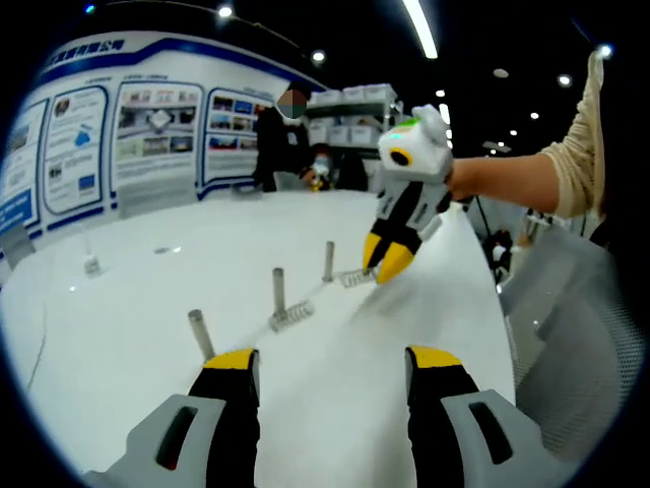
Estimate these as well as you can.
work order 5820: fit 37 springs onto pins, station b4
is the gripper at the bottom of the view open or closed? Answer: it's open, with its two fingers spread apart.
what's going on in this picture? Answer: a gripper camera looks over a white table with upright metal pins and springs, while someone's arm works a second yellow-tipped gripper near one of the springs.
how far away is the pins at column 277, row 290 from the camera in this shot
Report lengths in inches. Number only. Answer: 8.3
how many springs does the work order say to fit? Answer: it says to fit 37 springs.
